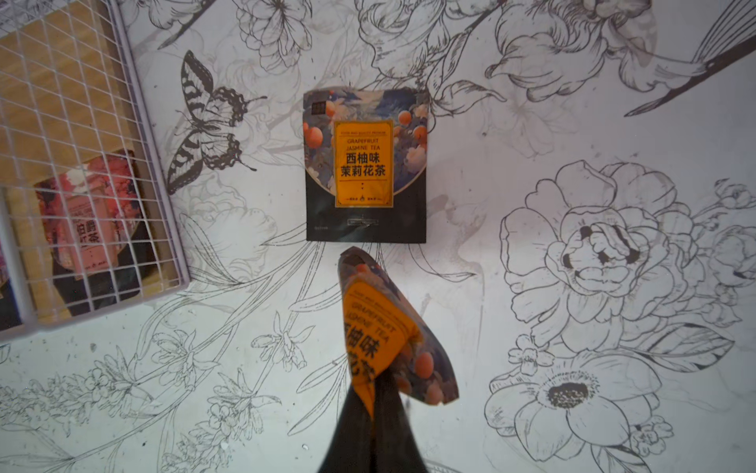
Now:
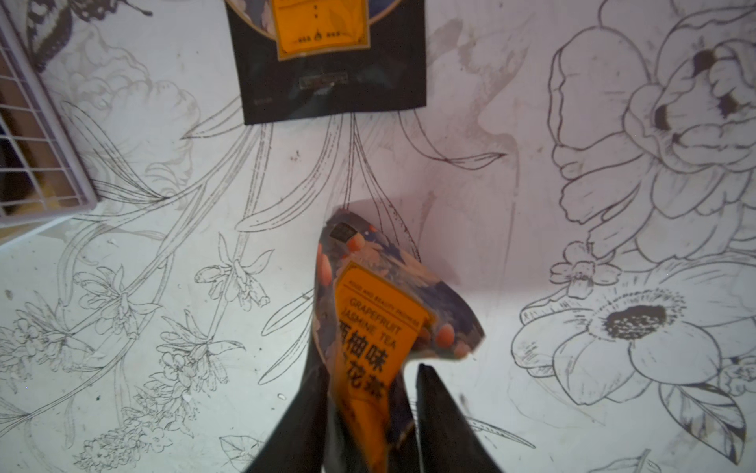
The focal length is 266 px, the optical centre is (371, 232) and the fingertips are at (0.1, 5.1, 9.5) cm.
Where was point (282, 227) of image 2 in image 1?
[323, 310]
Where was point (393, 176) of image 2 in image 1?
[403, 281]
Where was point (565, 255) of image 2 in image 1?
[517, 343]
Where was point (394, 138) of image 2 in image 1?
[405, 258]
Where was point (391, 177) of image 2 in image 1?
[401, 282]
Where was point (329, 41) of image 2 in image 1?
[368, 201]
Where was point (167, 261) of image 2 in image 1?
[232, 329]
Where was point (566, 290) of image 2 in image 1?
[519, 368]
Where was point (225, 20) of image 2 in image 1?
[303, 179]
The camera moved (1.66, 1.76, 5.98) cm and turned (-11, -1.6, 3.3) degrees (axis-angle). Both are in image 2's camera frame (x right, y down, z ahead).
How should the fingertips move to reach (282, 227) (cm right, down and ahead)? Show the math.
In image 1: (323, 310)
Lens distortion: small
Without the rotation = (323, 310) rotated by (11, 1.6, -3.3) degrees = (335, 259)
Parallax in x = 335 - 282 = 53 px
Pixels from centre = 335 - 371 = -36 px
Depth = (focal length * move right - pixels from centre * move ahead) / parallax = (266 * 1.66 - (-36) * 5.98) / 53 = (441.56 - (-215.28)) / 53 = 656.84 / 53 = 12.4 cm
Right of the camera = (x - centre x) * depth / focal length = (282 - 371) * 12.4 / 266 = -4.1 cm
Down from the camera = (y - centre y) * depth / focal length = (227 - 232) * 12.4 / 266 = -0.2 cm
Offset = (right, down, depth) - fingertips = (-4.1, -0.2, 12.4) - (0.1, 5.1, 9.5) = (-4.2, -5.3, 2.9) cm
Between the fingers? no
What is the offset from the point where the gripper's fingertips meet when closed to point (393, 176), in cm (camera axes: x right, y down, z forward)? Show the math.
In image 1: (403, 281)
Lens distortion: small, but non-square pixels can throw off triangulation
Depth: about 11.3 cm
Right of the camera: about 0.9 cm
Down from the camera: about -2.2 cm
Offset = (right, down, depth) - fingertips = (0.9, -2.2, 11.3) - (0.1, 5.1, 9.5) = (0.8, -7.3, 1.8) cm
Between the fingers? no
